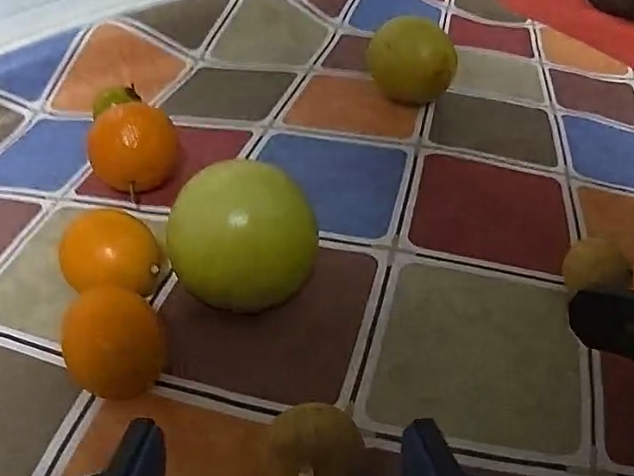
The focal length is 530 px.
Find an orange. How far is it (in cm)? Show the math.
Position in the image: (113, 333)
Opposite edges: (113, 287), (113, 399)
Apparent size = 399 - 287 = 112 px
Real size ≈ 3.2 cm
Depth = focal length * real size / apparent size = 530 * 3.2 / 112 = 15.1 cm
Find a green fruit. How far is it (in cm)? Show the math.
Position in the image: (242, 227)
Opposite edges: (169, 219), (316, 252)
Apparent size = sqrt((316 - 169)^2 + (252 - 219)^2) = 151 px
Real size ≈ 4.6 cm
Depth = focal length * real size / apparent size = 530 * 4.6 / 151 = 16.1 cm
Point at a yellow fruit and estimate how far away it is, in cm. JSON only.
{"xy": [597, 263], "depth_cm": 15.4}
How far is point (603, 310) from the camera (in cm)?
13.9
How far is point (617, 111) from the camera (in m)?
0.27
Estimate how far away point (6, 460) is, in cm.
13.7
